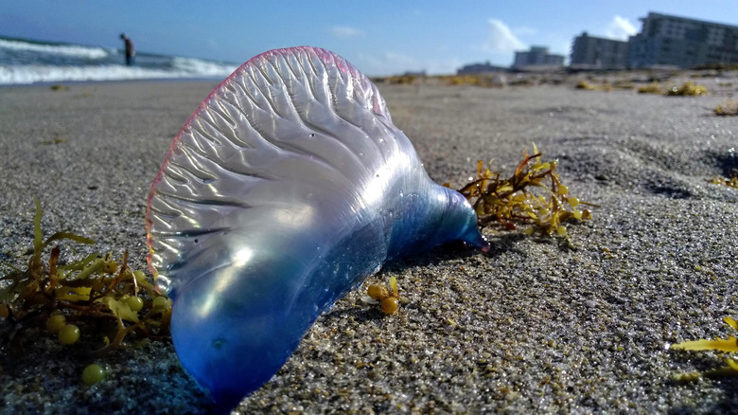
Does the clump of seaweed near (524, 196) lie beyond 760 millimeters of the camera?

No

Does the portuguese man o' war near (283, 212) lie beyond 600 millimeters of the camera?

No

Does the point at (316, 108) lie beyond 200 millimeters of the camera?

Yes

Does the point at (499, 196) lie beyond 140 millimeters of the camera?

Yes

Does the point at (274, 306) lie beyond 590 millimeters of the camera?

No

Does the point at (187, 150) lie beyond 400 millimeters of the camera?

No

